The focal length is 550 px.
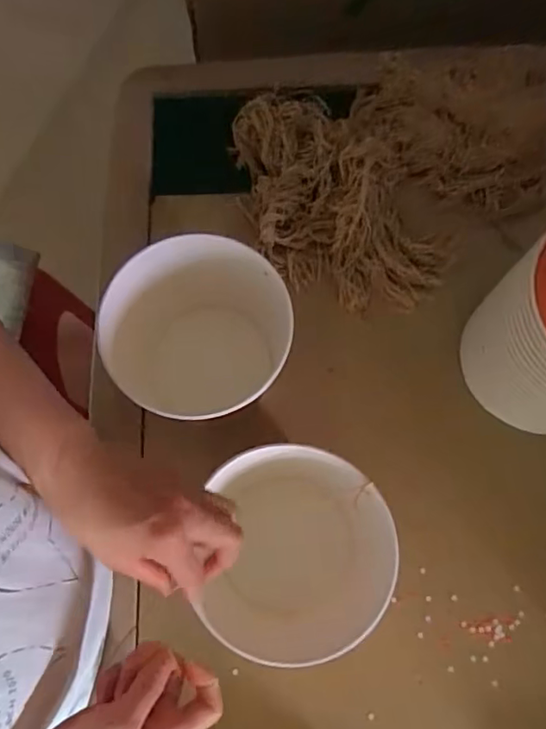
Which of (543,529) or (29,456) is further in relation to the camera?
(543,529)

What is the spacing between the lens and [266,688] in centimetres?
50.3

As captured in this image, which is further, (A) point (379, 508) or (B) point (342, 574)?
(B) point (342, 574)

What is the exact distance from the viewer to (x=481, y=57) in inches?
26.17

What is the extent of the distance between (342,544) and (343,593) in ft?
0.139

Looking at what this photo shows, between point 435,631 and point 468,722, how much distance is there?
0.278 ft

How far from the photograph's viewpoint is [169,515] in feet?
1.058

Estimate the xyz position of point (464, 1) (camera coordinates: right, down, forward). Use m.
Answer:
(0.260, -0.491, 0.807)

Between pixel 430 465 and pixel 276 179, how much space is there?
0.345m

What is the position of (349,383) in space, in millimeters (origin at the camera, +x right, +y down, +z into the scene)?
(81, 25, 594)

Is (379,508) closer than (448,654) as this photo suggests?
Yes

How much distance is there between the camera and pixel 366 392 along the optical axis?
0.592 meters

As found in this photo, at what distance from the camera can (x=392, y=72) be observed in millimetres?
676

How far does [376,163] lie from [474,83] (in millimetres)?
185

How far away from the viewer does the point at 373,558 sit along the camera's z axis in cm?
47.7

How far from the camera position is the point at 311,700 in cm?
50.0

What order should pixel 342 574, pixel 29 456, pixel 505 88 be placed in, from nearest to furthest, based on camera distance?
pixel 29 456, pixel 342 574, pixel 505 88

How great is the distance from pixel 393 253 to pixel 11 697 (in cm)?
51.9

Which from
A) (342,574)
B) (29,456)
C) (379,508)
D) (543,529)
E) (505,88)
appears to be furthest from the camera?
(505,88)

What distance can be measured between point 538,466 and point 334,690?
307mm

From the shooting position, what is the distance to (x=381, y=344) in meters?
0.598

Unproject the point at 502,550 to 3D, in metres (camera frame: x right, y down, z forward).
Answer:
(0.228, 0.190, 0.545)

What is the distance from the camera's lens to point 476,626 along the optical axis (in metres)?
0.515
